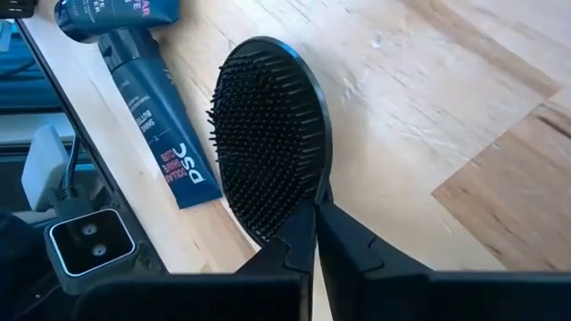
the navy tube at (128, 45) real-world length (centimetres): 11
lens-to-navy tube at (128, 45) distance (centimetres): 16
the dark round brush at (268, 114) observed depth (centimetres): 12
